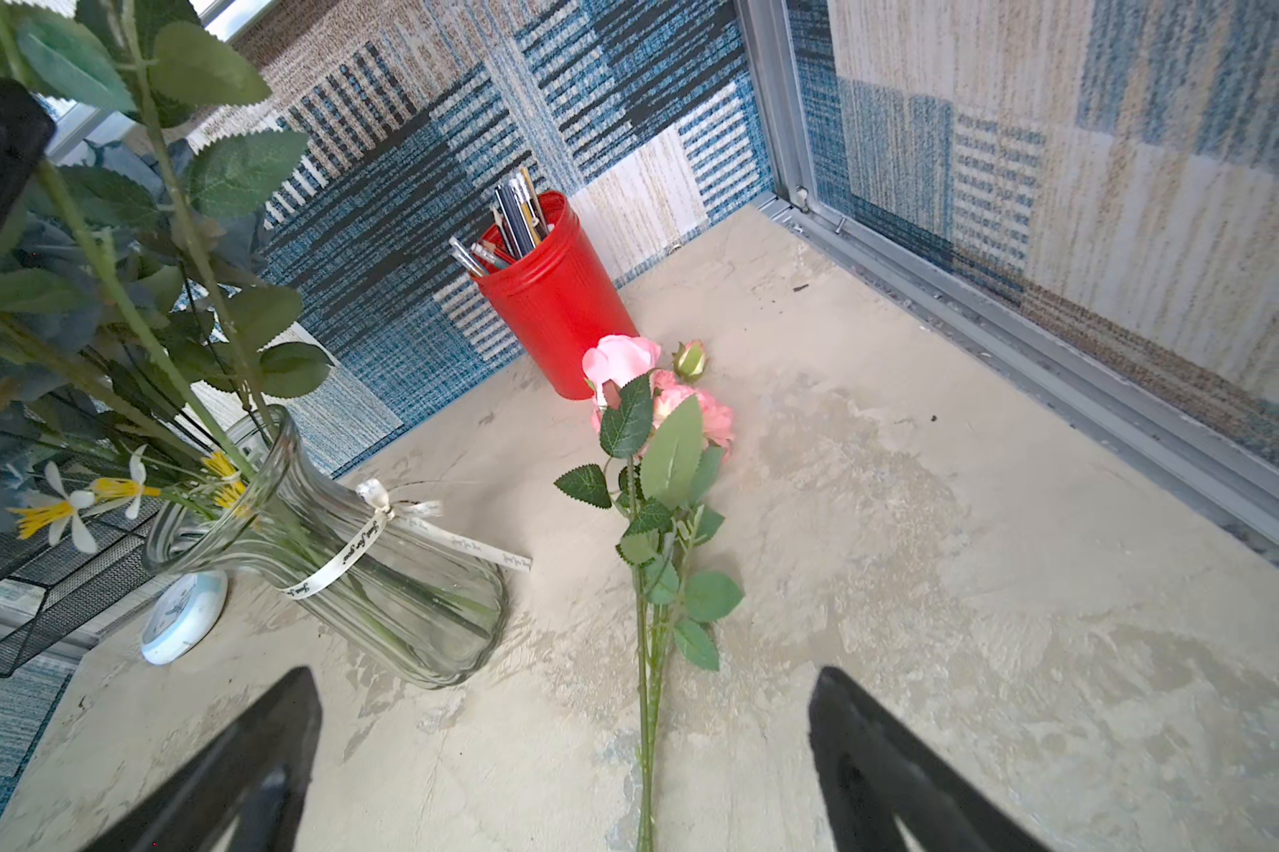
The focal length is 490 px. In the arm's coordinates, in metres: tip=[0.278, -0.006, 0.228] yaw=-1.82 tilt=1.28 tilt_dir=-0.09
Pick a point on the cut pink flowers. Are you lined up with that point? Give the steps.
Cut pink flowers: at (652, 403)
Going straight down, the gripper lands at: (798, 843)
Gap right in the picture ≈ -0.019 m
Gap up in the picture ≈ 0.222 m
Picture right, in the arm's axes = (cos(yaw), sin(yaw)) = (cos(-1.82), sin(-1.82)) = (-0.247, -0.969)
Picture up, in the arm's axes = (-sin(yaw), cos(yaw)) = (0.969, -0.247)
Move = gap right × picture right + gap up × picture up = -0.019 × (-0.247, -0.969) + 0.222 × (0.969, -0.247) = (0.220, -0.036) m
Target = tip + move = (0.278, -0.006) + (0.220, -0.036) = (0.498, -0.042) m
Length of the move = √(0.220² + (-0.036)²) = 0.223 m
Lined up (within 0.02 m)? 0.223 ≥ 0.02, so no
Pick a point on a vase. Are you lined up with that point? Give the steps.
Vase: at (361, 575)
Going straight down, the gripper lands at: (798, 843)
Gap right in the picture ≈ -0.202 m
Gap up in the picture ≈ 0.117 m
Picture right, in the arm's axes = (cos(yaw), sin(yaw)) = (cos(-1.82), sin(-1.82)) = (-0.247, -0.969)
Picture up, in the arm's axes = (-sin(yaw), cos(yaw)) = (0.969, -0.247)
Move = gap right × picture right + gap up × picture up = -0.202 × (-0.247, -0.969) + 0.117 × (0.969, -0.247) = (0.163, 0.167) m
Target = tip + move = (0.278, -0.006) + (0.163, 0.167) = (0.441, 0.161) m
Length of the move = √(0.163² + 0.167²) = 0.233 m
Lined up (within 0.02 m)? 0.233 ≥ 0.02, so no
